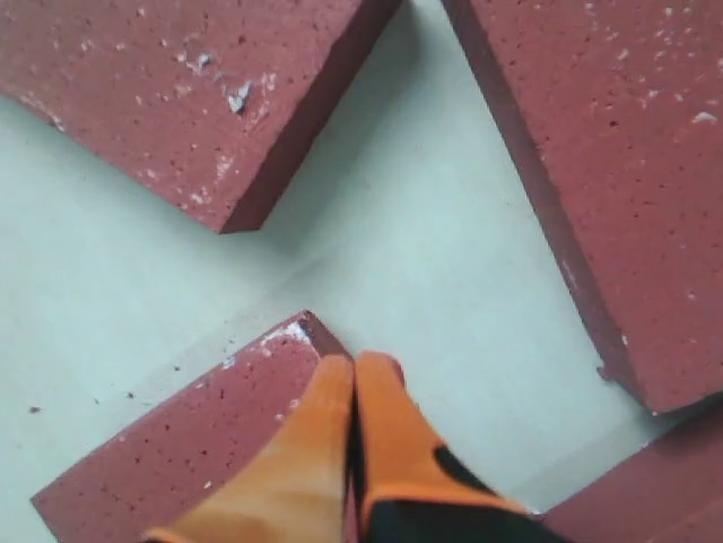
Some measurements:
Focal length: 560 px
Q1. For the log: distance between the spot at 200,146 and the spot at 522,390 (mm)?
A1. Close to 160 mm.

Q2. For the log: distance between the spot at 380,180 and the spot at 617,220 (mm)?
A2. Close to 96 mm.

Q3. For the log: distance between the spot at 498,510 and the spot at 603,71 (mm)?
A3. Close to 156 mm.

Q4. I want to know how far the spot at 715,52 is from the camera. Use mm.
A4. The depth is 175 mm.

